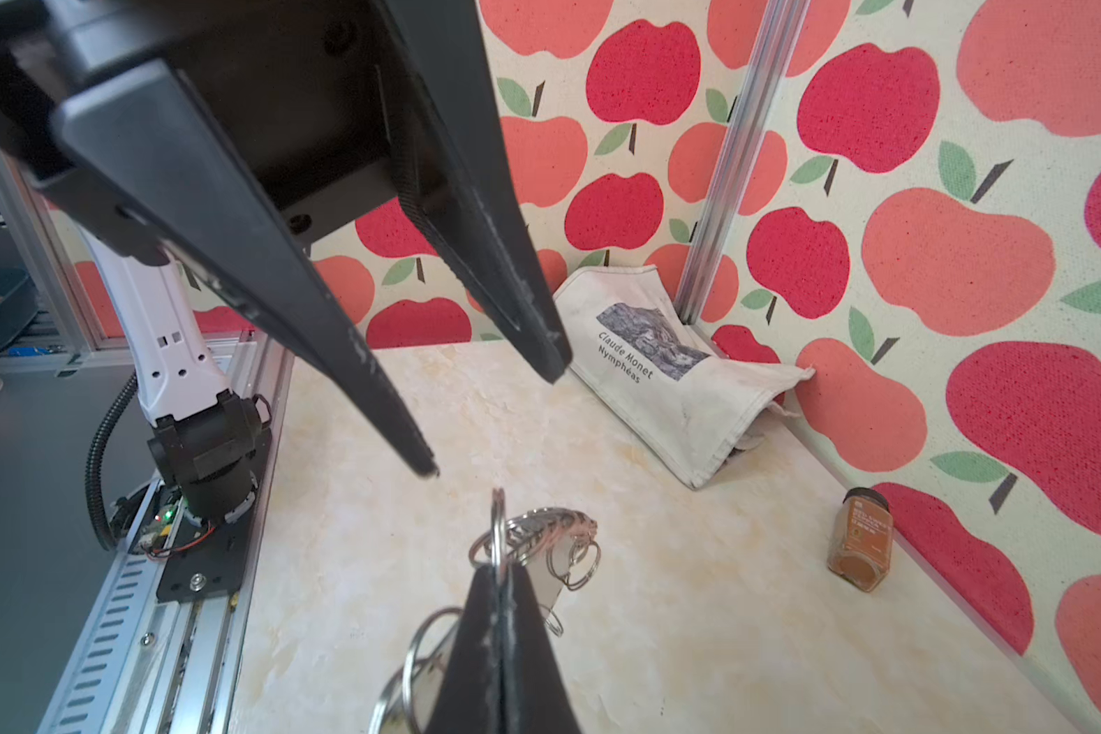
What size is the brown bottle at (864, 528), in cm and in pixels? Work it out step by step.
True span ≈ 10.7 cm
Edge pixels: (853, 583), (873, 489)
Span in pixels = √((873 - 853)² + (583 - 489)²) = 96 px
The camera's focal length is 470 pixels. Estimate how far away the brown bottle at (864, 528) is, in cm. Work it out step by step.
Depth = focal length · true span / span in pixels = 470 · 10.7 / 96 = 52.4 cm
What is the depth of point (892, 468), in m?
0.590
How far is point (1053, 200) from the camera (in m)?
0.443
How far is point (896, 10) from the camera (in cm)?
56.2
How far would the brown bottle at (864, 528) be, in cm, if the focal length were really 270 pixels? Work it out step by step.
Depth = focal length · true span / span in pixels = 270 · 10.7 / 96 = 30.1 cm
